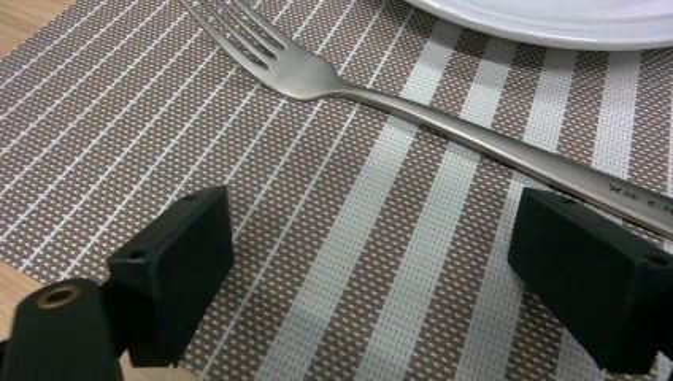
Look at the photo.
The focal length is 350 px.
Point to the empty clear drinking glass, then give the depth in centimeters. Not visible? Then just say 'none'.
none
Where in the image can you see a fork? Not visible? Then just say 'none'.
column 381, row 96
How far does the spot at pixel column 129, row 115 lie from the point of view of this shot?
approx. 12.5 centimeters
